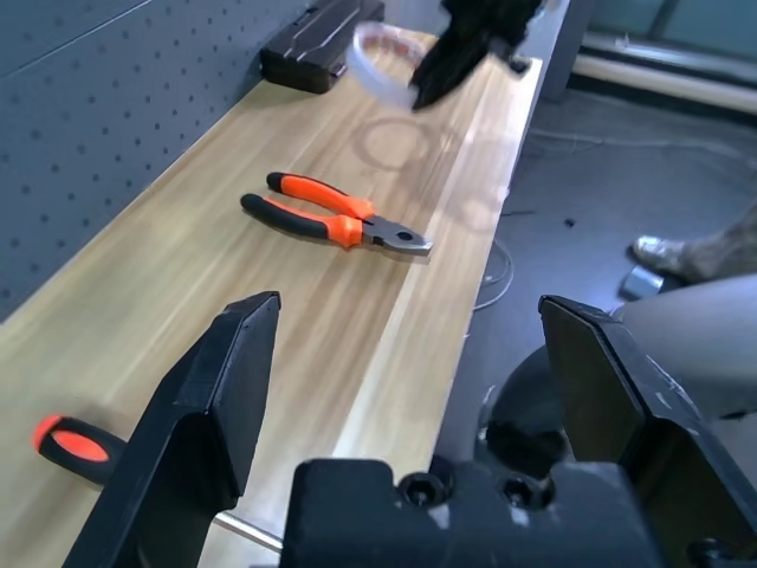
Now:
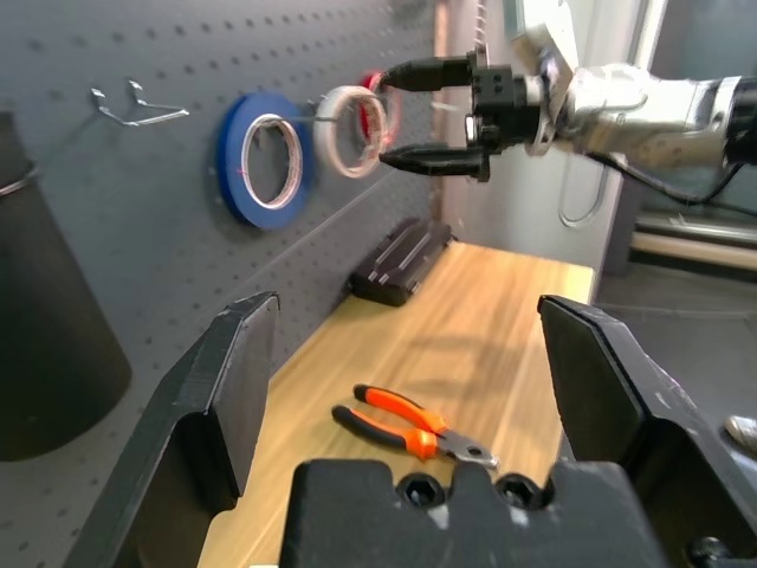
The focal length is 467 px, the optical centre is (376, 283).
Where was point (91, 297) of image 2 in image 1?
out of view
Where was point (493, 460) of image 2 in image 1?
[426, 246]
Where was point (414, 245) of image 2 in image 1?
[339, 21]
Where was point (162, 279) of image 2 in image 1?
out of view
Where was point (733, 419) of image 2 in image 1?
[640, 239]
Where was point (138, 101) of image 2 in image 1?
out of view
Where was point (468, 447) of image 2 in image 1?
[399, 233]
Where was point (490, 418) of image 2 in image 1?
[422, 207]
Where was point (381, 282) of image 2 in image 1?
[299, 60]
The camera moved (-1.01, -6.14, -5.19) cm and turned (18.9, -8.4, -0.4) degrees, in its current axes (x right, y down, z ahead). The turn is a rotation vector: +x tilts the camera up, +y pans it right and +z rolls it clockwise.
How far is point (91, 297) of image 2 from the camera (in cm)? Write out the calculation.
Same point in image 1: out of view, so can't triangulate
Depth ≈ 19.0 cm
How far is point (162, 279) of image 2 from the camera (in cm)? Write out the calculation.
Same point in image 1: out of view, so can't triangulate
Depth ≈ 34.3 cm
